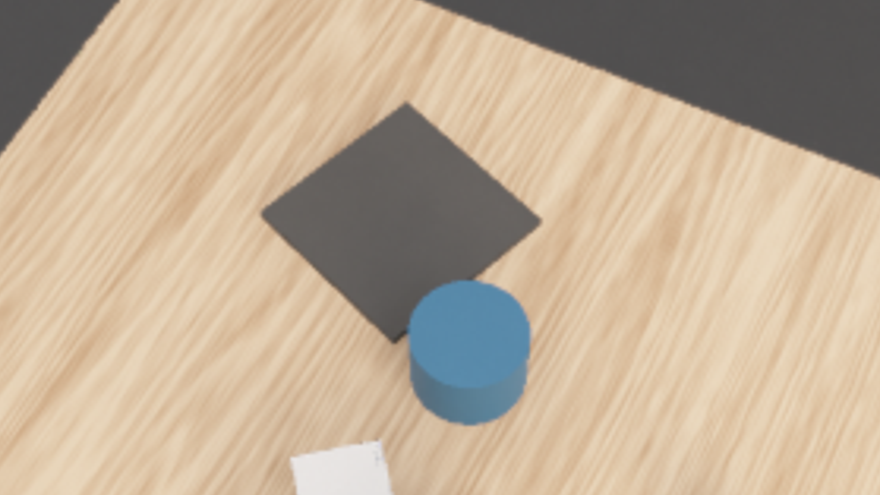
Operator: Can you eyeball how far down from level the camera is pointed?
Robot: about 58°
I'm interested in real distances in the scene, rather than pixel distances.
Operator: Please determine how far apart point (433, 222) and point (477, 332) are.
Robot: about 3 inches
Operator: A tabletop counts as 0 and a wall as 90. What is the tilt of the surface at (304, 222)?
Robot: about 1°
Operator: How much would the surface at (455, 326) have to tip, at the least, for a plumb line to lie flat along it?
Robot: about 90°
